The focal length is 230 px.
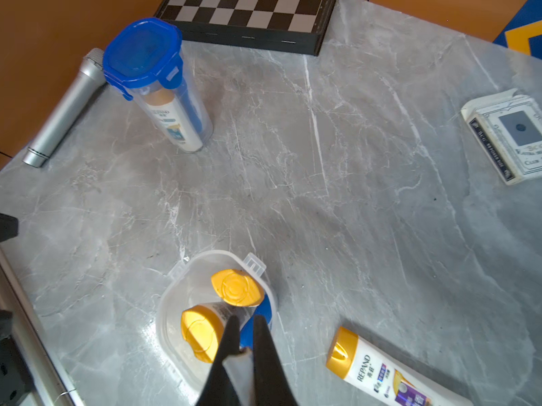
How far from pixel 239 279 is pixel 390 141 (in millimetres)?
277

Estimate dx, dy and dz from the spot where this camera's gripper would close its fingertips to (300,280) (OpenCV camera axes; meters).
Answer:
(0.044, 0.038, 0.187)

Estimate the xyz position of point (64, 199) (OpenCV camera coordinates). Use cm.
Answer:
(-34.2, -0.6, 34.1)

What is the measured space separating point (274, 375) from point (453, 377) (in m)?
0.278

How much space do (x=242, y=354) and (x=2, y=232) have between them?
180 millimetres

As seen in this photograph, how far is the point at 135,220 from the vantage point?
1.052 feet

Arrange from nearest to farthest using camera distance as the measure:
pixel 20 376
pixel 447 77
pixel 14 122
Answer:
pixel 20 376
pixel 447 77
pixel 14 122

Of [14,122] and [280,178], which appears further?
[14,122]

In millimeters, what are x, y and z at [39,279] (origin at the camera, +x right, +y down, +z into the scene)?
(-343, 107, 304)

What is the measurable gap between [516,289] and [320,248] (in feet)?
0.641

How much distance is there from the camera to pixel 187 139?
0.313m

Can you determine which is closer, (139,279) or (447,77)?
(139,279)

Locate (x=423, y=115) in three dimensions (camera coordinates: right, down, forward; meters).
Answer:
(0.208, -0.113, 0.337)

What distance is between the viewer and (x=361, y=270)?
282 millimetres

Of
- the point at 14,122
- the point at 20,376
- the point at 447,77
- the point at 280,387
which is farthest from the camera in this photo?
the point at 14,122

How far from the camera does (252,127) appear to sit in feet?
1.161

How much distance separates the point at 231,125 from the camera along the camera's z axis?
35.8 centimetres

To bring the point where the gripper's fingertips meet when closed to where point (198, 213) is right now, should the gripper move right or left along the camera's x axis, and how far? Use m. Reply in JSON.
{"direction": "left", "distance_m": 0.095}

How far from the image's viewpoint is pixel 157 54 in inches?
8.54

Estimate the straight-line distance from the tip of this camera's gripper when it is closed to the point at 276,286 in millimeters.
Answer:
193

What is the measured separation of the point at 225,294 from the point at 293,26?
38.2 centimetres

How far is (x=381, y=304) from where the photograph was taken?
0.887ft

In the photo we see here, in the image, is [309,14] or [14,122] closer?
[309,14]

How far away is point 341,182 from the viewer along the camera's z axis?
0.316 metres

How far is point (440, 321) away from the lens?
26.3 centimetres

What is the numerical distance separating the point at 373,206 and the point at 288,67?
0.251 meters

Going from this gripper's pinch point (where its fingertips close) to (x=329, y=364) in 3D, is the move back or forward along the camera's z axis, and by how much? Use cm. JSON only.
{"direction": "forward", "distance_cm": 14.6}
